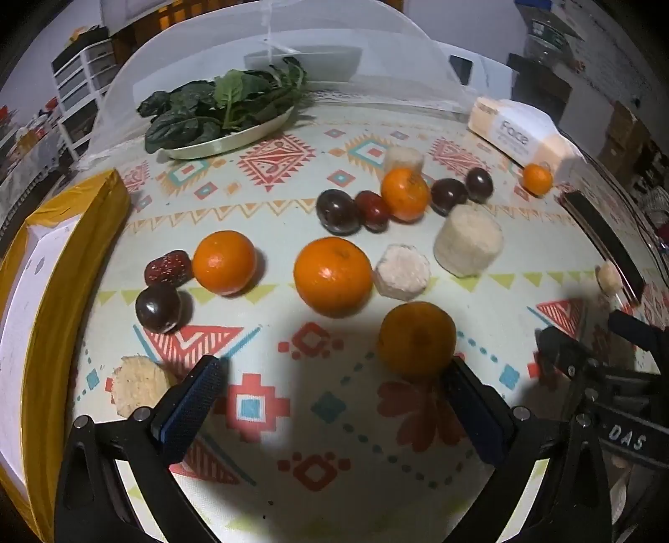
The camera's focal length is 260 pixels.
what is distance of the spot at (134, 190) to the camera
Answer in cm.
Looks like 20.0 centimetres.
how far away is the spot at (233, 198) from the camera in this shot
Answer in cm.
I'd estimate 18.0 centimetres.
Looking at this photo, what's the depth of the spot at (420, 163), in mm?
Close to 158 millimetres.
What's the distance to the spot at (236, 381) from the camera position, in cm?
10.9 centimetres or so.
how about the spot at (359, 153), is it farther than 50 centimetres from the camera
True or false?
False
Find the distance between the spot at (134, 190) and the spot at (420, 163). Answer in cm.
I get 27.4 centimetres.
